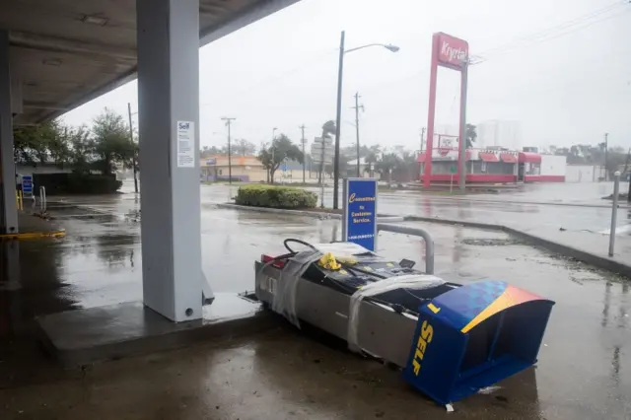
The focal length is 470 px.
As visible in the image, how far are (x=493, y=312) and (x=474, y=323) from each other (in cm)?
21

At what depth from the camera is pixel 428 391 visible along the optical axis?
3287mm

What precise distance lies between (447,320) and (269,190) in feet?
61.0

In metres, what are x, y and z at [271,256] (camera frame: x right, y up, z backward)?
(-0.49, -0.52, -5.20)

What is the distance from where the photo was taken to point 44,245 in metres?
10.1

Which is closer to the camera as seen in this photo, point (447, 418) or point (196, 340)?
point (447, 418)

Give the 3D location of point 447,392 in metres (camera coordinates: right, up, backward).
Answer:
(0.89, -1.24, -3.17)

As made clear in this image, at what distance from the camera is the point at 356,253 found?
192 inches

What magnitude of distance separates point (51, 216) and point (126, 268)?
1133 centimetres

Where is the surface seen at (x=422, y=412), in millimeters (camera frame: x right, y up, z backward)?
(718, -1359, -3148)

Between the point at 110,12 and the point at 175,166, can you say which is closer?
the point at 175,166

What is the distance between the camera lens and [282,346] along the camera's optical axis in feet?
14.3

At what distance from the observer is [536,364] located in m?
4.07

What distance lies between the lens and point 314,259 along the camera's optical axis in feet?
14.9

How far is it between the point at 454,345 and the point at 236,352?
2018 millimetres

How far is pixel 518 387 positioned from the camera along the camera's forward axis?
359 cm

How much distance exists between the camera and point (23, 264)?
25.8 ft

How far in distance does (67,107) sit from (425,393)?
18348mm

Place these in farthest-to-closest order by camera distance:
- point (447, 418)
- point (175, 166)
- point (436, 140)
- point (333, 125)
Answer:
point (333, 125) > point (436, 140) > point (175, 166) > point (447, 418)

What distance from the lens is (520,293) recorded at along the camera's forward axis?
11.4ft

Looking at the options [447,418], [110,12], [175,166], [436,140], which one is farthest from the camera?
[436,140]

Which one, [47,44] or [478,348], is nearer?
[478,348]

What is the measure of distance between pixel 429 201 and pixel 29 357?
26400mm
